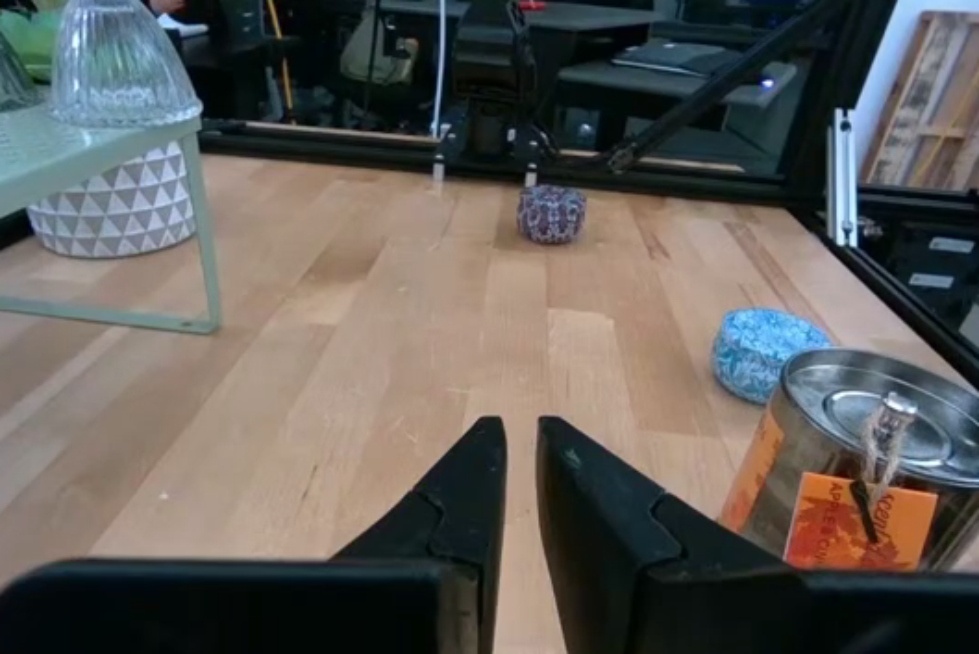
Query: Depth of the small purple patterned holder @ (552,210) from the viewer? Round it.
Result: Looks like 0.5 metres.
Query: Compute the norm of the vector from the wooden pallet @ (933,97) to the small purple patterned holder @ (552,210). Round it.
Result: The distance is about 3.9 metres.
